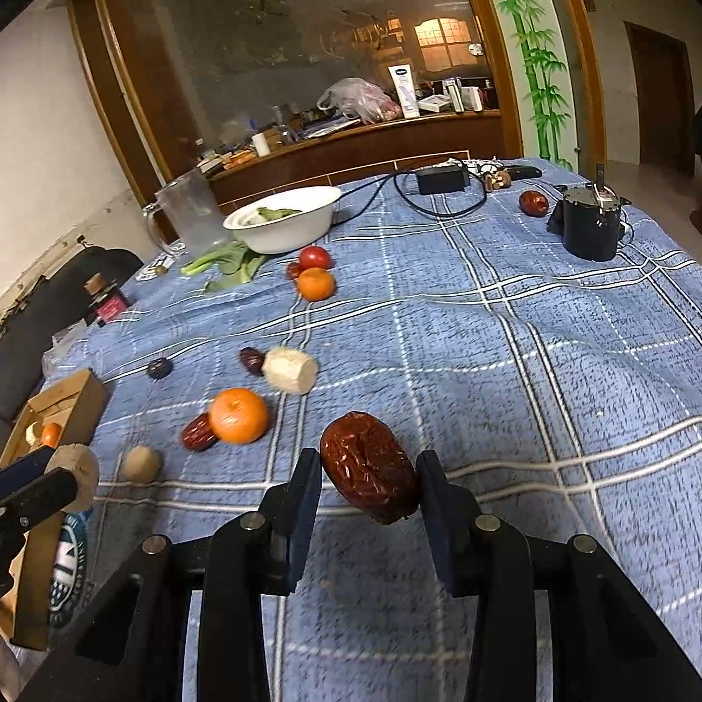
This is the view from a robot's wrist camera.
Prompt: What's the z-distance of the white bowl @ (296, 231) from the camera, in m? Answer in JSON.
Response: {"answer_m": 0.352}

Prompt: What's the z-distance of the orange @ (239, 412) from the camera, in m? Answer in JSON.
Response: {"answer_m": 0.187}

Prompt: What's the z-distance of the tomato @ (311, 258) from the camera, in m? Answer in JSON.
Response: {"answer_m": 0.313}

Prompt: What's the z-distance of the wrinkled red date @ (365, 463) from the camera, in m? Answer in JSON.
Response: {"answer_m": 0.110}

